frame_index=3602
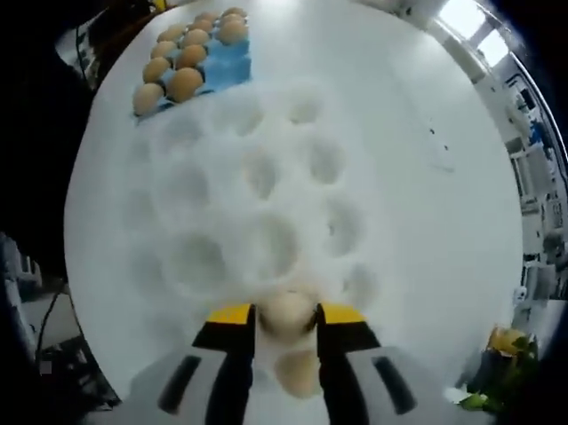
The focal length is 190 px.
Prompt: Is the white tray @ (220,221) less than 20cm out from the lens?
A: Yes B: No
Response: A

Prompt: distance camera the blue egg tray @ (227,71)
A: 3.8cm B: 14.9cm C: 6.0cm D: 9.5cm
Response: B

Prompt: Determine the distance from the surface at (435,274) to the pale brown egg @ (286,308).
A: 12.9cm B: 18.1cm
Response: B

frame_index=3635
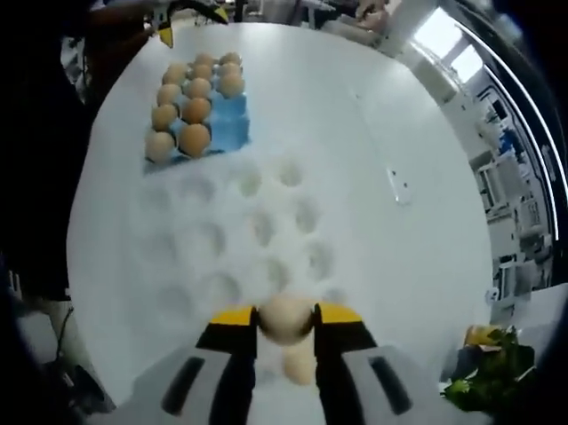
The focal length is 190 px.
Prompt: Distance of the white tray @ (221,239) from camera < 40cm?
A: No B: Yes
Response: B

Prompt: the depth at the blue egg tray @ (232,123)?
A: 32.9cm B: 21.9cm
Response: B

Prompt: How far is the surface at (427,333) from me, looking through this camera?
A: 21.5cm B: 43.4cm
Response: A

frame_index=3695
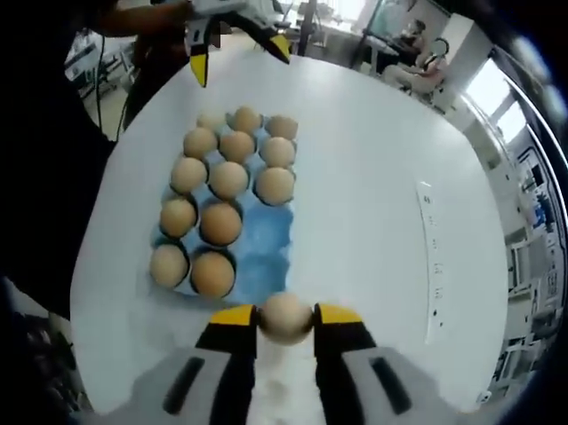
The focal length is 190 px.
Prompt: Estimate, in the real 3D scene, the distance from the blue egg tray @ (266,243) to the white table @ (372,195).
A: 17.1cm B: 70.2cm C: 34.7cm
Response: A

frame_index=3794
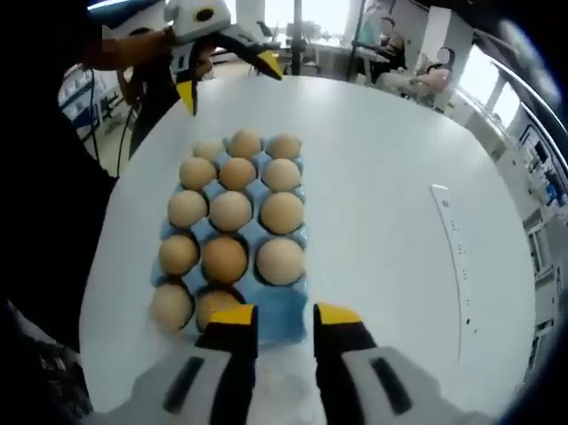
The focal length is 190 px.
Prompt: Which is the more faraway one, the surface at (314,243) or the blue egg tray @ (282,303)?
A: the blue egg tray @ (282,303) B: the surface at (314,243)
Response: B

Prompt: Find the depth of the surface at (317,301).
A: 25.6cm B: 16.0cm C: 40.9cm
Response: B

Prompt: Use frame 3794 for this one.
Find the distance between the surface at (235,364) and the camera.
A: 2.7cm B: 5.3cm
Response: B

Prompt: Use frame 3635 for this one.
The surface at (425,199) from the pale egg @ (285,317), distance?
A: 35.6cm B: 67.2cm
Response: A

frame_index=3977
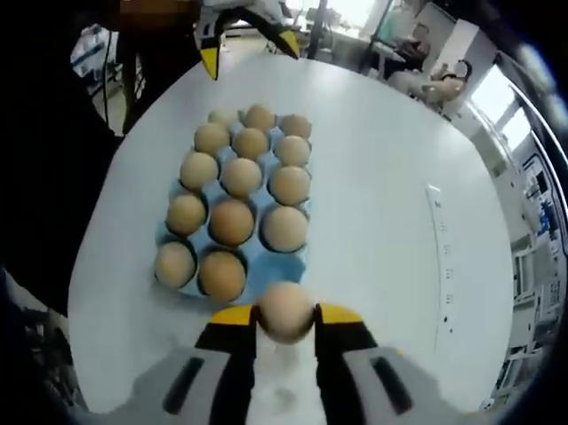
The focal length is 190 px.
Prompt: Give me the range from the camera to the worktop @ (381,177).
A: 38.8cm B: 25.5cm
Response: B

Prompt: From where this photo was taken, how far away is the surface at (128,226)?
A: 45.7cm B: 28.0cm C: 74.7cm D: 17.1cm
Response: D

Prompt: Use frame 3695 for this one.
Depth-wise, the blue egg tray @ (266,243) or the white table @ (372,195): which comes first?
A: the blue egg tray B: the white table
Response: A

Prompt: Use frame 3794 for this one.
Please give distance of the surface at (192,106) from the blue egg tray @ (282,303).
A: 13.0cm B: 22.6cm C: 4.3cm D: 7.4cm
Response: B

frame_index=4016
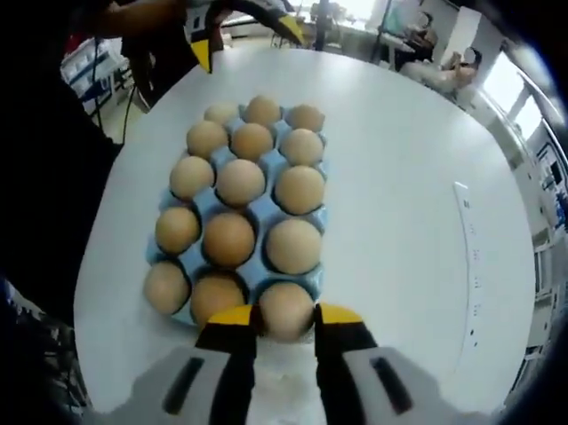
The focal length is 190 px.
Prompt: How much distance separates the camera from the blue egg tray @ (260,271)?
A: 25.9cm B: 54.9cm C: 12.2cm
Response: C

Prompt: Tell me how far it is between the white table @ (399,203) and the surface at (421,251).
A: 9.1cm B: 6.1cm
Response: B

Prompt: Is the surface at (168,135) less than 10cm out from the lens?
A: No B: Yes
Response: A

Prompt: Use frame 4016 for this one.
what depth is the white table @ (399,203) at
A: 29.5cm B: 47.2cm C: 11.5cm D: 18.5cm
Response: D

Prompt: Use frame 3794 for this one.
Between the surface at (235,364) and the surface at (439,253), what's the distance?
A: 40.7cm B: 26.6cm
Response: B

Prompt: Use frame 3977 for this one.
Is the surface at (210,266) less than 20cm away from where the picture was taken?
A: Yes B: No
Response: A

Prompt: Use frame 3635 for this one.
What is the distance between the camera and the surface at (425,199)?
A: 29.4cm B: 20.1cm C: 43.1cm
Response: A

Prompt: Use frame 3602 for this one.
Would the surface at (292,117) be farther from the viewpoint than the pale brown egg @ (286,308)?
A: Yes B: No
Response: A

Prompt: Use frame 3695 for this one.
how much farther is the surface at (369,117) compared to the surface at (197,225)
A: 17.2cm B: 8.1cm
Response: A

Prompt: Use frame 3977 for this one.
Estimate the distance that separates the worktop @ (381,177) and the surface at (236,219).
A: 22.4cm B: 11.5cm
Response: A

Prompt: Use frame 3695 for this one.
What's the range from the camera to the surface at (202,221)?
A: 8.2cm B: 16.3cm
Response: B

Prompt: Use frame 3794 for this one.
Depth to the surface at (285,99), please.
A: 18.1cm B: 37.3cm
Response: B

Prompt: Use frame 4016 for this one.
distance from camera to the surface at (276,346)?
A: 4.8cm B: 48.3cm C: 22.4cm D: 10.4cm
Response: D

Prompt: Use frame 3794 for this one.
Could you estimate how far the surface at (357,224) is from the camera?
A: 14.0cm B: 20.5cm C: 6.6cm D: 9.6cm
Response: B

